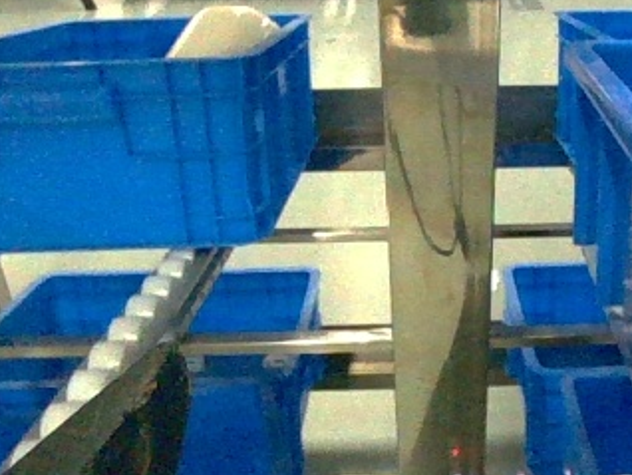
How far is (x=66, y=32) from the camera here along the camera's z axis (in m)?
1.04

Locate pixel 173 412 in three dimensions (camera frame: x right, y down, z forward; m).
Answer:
(-0.016, 0.021, 0.100)

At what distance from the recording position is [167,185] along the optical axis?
69.2 centimetres

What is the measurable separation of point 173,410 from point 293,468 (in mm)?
954

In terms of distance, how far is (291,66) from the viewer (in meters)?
0.86

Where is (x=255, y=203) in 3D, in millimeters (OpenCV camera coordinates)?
(-49, -29, 702)

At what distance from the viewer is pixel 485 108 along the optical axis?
0.850 ft

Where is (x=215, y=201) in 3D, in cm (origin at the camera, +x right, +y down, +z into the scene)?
(-8.0, -3.0, 69.4)

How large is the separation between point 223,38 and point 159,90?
0.29 meters

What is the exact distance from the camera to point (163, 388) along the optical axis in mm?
96

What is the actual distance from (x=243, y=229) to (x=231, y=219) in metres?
0.01

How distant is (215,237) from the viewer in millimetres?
704

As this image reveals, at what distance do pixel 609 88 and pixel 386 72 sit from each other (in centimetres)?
24.5

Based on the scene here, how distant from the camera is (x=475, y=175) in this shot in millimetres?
274

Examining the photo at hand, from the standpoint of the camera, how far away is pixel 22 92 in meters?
0.68

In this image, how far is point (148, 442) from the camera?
0.09 metres
